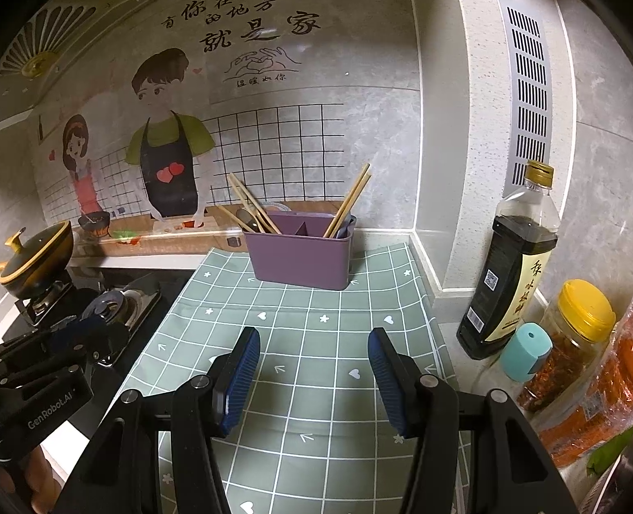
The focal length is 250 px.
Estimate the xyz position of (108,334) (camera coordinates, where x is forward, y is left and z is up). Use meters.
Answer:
(0.119, 0.139, -0.050)

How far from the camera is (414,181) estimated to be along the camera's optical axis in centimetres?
44.7

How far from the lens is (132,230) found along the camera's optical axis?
1.885 ft

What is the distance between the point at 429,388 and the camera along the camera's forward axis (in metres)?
0.068

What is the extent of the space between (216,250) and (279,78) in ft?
1.286

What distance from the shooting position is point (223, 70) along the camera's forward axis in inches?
14.21

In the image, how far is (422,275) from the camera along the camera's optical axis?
0.393 metres

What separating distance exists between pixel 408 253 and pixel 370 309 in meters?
0.151

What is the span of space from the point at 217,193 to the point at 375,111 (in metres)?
0.360

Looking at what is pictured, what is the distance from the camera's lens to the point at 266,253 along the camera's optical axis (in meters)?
0.433

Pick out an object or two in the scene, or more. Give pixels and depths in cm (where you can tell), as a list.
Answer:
- teal cap (523, 349): 16.4 cm
- gas stove (110, 304): 36.8 cm
- purple utensil holder (300, 255): 41.4 cm
- green checked mat (307, 358): 31.7 cm
- yellow-lidded jar (568, 340)
- dark sauce bottle (510, 267): 20.9 cm

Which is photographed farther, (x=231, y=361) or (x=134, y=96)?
(x=134, y=96)

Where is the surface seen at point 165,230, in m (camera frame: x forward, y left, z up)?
(0.564, 0.387, 0.073)

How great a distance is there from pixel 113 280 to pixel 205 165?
14.96 inches

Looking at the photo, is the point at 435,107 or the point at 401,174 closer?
the point at 435,107

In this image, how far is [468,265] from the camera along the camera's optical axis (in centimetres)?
31.1

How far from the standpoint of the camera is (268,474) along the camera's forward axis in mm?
181

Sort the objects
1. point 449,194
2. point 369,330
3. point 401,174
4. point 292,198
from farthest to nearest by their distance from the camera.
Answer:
point 292,198 → point 401,174 → point 369,330 → point 449,194
